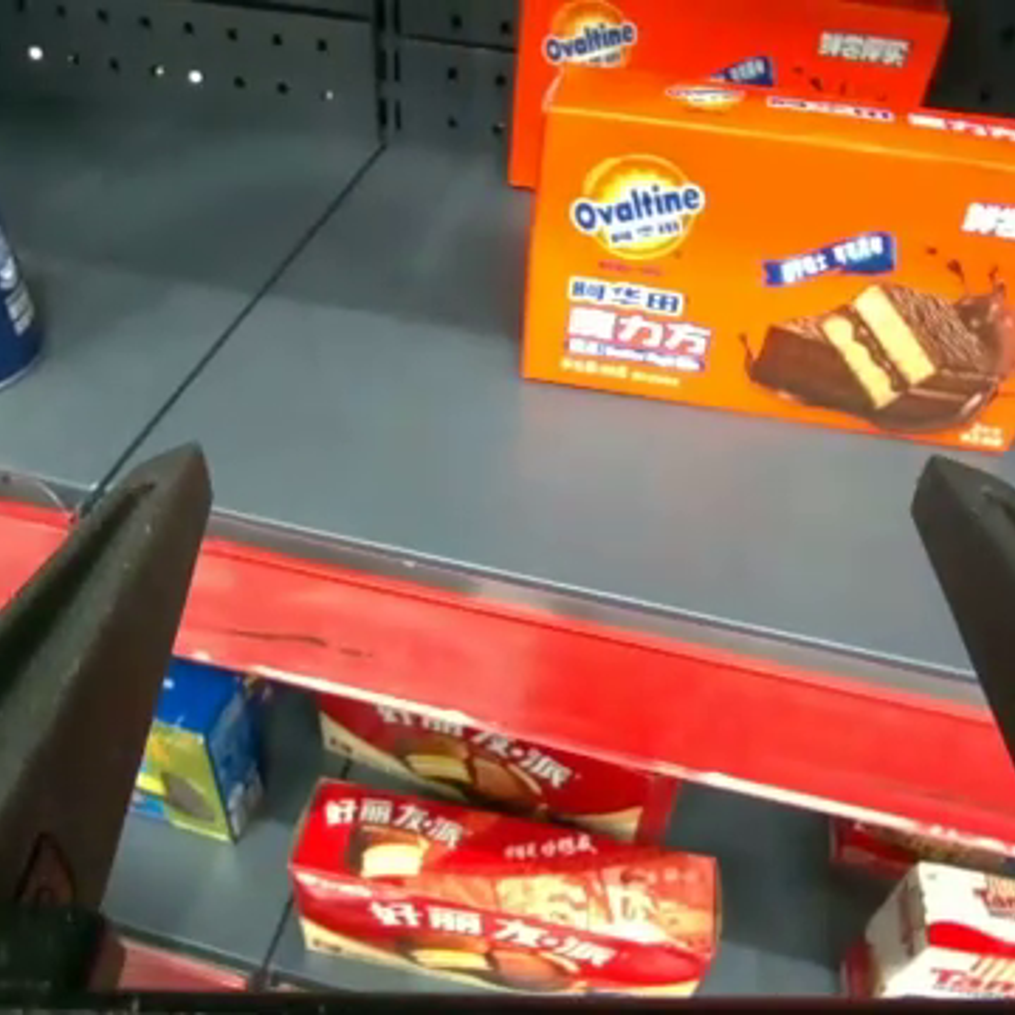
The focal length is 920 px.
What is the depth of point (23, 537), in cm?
28.7
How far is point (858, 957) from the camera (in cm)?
53.6
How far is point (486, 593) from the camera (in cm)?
26.3
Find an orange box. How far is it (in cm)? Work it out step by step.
Pixel: (824, 263)
Opposite edges: (817, 422), (857, 106)
Apparent size = √((857 − 817)² + (422 − 106)²) = 319 px
True size ≈ 9.9 cm
Distance from the camera = focal length × true size ÷ apparent size = 920 × 9.9 ÷ 319 = 28.6 cm
